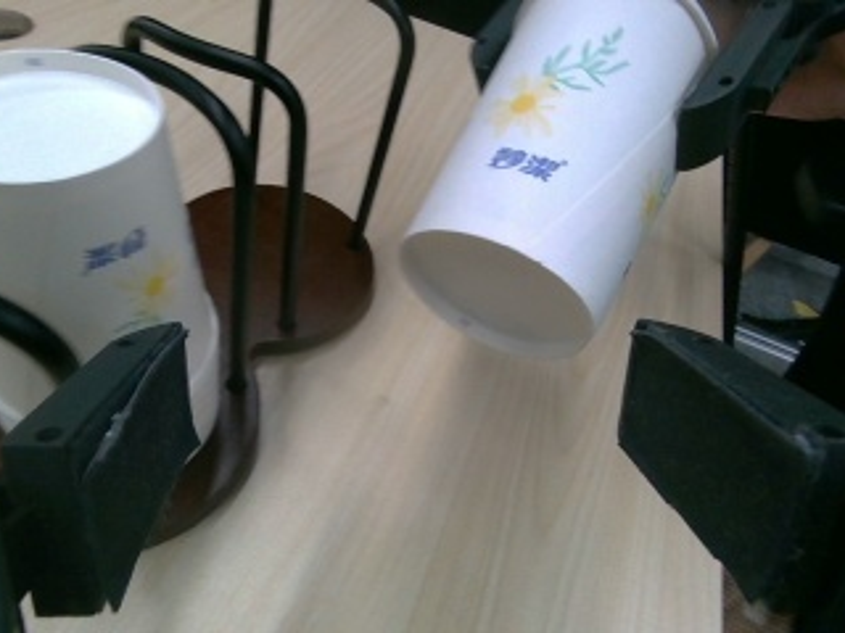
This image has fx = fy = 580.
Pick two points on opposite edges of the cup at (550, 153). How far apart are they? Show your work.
True size ~ 5.1 cm
Endpoints: (474, 115), (658, 207)
Size in pixels = sqrt((658 - 474)**2 + (207 - 115)**2) = 206 px
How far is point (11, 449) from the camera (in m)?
0.063
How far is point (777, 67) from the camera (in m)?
0.145
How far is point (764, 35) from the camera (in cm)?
14.0
